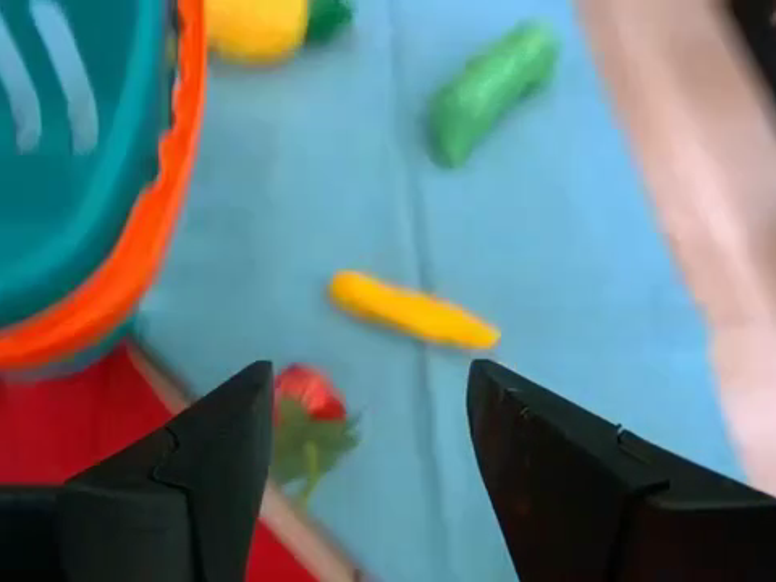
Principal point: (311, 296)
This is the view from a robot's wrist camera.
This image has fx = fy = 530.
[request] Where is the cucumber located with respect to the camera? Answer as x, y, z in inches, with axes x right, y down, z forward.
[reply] 3.2, -3.6, 9.3
